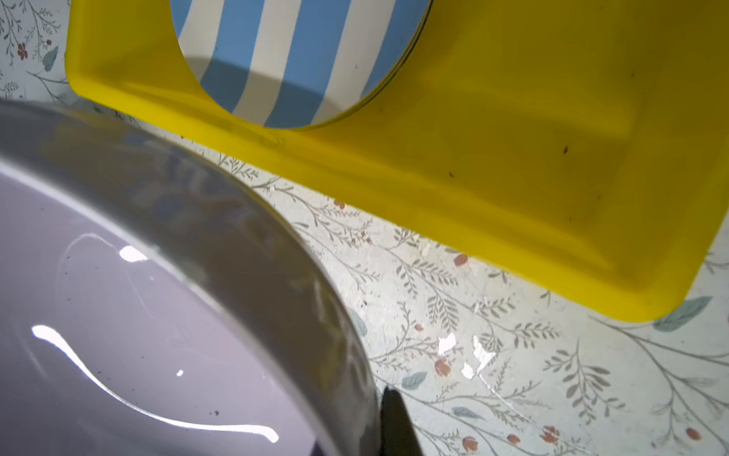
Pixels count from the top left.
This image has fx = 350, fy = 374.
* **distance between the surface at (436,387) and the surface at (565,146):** 187 mm
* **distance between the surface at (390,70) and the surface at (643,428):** 265 mm
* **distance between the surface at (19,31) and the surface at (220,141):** 409 mm
